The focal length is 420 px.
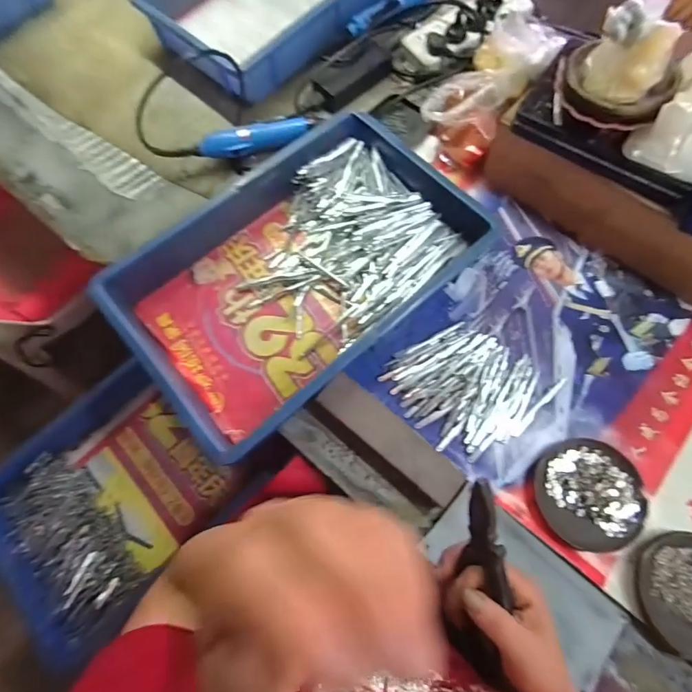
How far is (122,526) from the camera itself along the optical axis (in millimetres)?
636

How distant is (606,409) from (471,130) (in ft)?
1.325

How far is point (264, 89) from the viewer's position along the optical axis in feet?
2.165

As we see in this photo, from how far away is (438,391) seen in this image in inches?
19.87

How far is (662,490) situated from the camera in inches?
18.48

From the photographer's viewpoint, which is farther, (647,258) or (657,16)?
(647,258)

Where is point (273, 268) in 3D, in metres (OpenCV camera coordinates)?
(-0.101, -0.108, 0.579)

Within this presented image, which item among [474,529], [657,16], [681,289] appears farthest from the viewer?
[681,289]

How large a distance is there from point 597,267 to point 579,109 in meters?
0.203

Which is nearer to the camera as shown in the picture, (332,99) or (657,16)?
(657,16)

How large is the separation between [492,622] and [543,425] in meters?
0.254

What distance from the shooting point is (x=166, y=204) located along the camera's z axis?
0.631 meters

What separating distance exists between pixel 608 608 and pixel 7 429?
145.5 centimetres

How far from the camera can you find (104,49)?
753 millimetres

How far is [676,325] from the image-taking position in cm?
53.4

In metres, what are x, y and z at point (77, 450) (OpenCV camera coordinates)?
(-0.434, 0.169, 0.671)

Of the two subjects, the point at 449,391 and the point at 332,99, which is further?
the point at 332,99

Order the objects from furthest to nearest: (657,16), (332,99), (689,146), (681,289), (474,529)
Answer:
1. (332,99)
2. (681,289)
3. (689,146)
4. (657,16)
5. (474,529)

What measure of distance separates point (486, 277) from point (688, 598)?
0.411 meters

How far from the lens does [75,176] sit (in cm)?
65.9

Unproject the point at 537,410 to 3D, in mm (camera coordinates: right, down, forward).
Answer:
(233, 78, 506)

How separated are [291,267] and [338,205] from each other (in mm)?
108

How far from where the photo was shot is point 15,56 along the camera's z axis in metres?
0.773
